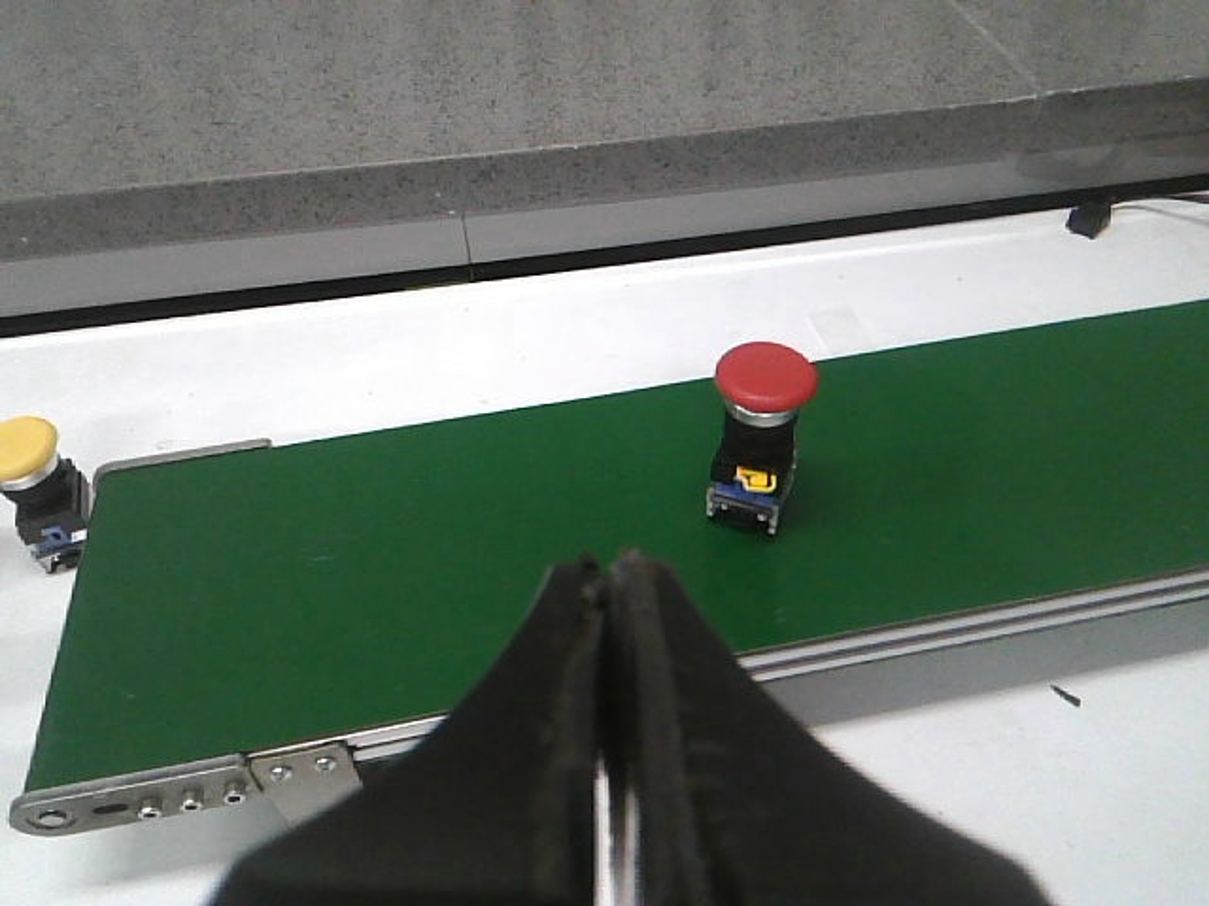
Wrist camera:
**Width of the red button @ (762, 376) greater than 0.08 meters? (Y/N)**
N

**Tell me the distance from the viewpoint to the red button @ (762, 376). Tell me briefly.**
About 0.339 meters.

